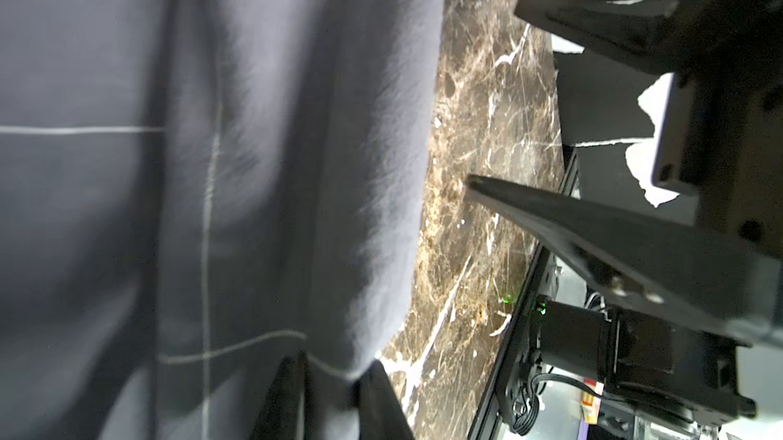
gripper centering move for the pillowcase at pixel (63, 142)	Left 2.5 inches; up 2.3 inches
